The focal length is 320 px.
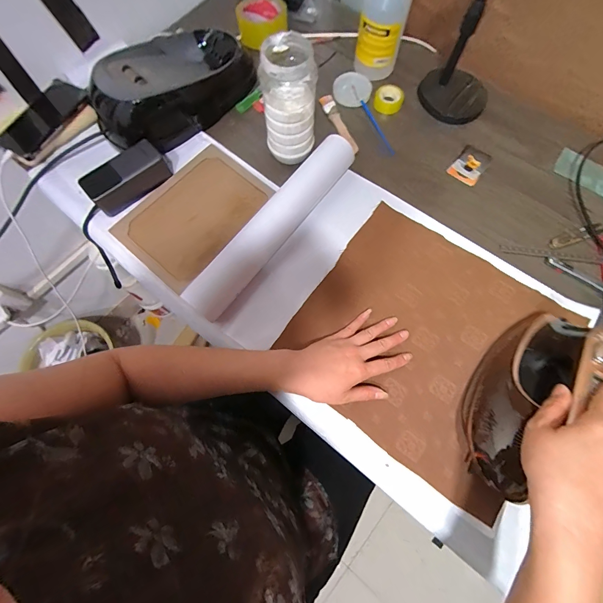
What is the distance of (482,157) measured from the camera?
0.557 m

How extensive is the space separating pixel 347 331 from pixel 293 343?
3.13 inches

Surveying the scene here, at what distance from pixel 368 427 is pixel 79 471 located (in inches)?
12.62

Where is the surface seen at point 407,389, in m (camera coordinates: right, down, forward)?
(0.147, 0.122, 0.441)

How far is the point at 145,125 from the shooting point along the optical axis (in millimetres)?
546

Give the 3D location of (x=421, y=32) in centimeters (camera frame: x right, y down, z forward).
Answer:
(25.0, -56.2, 66.5)

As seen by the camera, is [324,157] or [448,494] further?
[324,157]

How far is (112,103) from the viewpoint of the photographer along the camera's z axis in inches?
19.88

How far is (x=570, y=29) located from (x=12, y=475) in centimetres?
92.3

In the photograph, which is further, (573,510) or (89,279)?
(89,279)

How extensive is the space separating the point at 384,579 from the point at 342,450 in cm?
85.8

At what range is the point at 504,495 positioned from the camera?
1.189ft

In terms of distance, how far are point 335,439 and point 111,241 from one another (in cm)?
45.9

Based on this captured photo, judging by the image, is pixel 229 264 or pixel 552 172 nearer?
pixel 229 264

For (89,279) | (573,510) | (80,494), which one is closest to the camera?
(80,494)

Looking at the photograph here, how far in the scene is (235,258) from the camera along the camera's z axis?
1.525ft

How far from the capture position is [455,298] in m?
0.480

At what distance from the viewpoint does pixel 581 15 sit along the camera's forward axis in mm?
523

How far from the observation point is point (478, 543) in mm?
390

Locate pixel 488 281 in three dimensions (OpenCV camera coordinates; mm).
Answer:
(287, -30, 488)

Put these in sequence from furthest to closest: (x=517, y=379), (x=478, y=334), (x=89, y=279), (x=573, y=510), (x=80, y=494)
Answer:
1. (x=89, y=279)
2. (x=478, y=334)
3. (x=517, y=379)
4. (x=573, y=510)
5. (x=80, y=494)

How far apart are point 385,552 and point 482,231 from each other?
3.308ft

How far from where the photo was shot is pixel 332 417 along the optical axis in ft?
1.425
